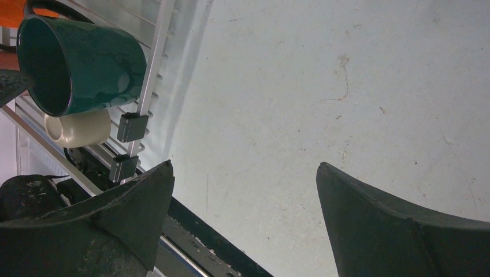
fingers to the mug at x=78, y=130 forward along the gripper's axis: 11.6 cm
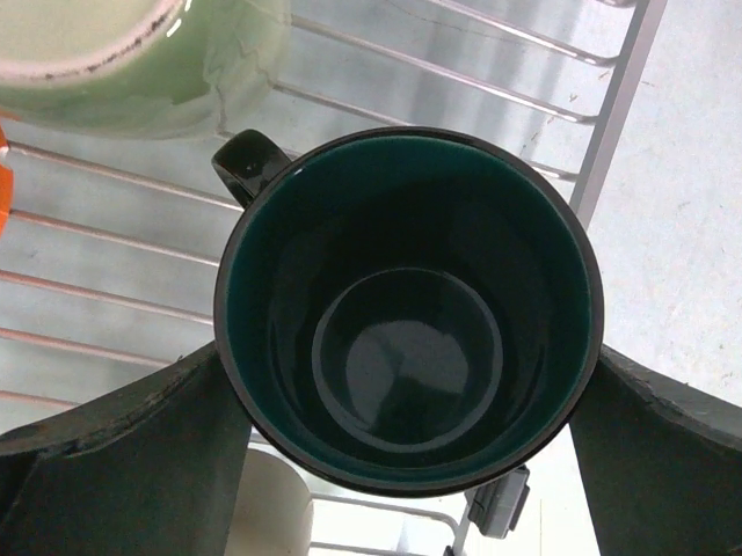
fingers to the pale green mug at x=117, y=68 forward along the gripper's axis: 1.1 cm
